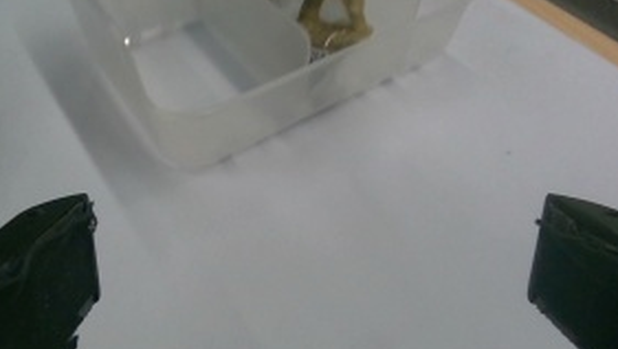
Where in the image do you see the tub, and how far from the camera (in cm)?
(247,64), 31.2 cm

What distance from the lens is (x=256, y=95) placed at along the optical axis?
0.230m

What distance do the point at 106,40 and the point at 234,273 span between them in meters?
0.132

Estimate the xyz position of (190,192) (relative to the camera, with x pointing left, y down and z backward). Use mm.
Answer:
(64, 9, -252)

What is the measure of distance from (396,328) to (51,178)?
19.5 cm

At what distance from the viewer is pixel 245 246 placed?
0.235m

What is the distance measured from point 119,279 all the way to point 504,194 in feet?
0.681

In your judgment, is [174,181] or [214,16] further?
[214,16]

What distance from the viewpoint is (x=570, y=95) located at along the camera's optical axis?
32.9 centimetres

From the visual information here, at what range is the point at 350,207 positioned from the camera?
0.840ft

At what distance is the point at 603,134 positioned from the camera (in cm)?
30.8

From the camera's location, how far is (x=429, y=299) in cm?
22.8

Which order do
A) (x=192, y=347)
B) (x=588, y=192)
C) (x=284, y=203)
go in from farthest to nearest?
(x=588, y=192) > (x=284, y=203) > (x=192, y=347)

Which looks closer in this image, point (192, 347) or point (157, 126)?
point (192, 347)

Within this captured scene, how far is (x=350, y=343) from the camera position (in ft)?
0.693

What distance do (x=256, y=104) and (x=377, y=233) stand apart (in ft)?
0.295

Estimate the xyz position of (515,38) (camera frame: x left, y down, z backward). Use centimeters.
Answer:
(-15.0, -9.9, -36.3)

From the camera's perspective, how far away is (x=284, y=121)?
27.1cm
